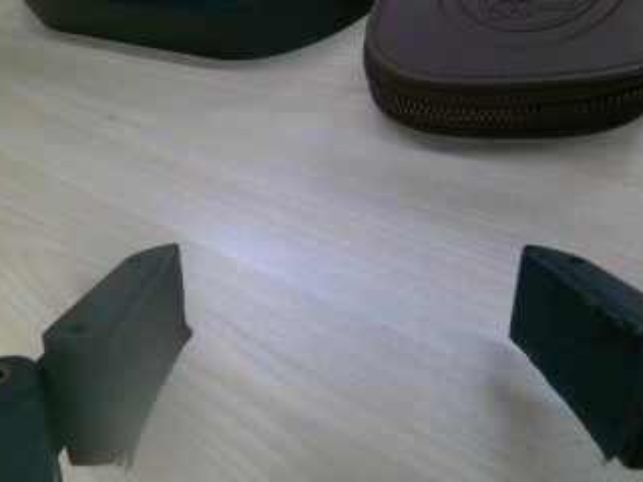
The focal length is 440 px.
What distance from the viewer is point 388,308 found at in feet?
0.461

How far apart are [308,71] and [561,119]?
110 mm

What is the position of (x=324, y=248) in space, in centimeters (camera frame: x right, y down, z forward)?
(0.1, 0.3, 15.7)

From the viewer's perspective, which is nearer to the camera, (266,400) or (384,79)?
(266,400)

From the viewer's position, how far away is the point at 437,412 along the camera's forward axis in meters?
0.123

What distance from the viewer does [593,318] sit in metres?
0.074

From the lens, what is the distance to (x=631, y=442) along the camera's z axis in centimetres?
6.8

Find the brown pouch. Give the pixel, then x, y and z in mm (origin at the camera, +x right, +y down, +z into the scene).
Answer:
[537,51], at (69, -61, 142)

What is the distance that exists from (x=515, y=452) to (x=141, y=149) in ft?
0.630

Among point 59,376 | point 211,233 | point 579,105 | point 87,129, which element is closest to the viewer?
point 59,376

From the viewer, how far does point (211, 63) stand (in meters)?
0.226

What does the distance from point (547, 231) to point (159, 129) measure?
174 mm

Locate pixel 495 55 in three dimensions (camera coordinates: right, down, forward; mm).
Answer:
(57, -61, 145)

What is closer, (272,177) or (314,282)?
(314,282)

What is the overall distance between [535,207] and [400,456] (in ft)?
0.292

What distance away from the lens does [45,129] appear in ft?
0.769

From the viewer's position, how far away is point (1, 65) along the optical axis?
28.2cm

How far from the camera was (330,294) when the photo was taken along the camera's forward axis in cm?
14.8
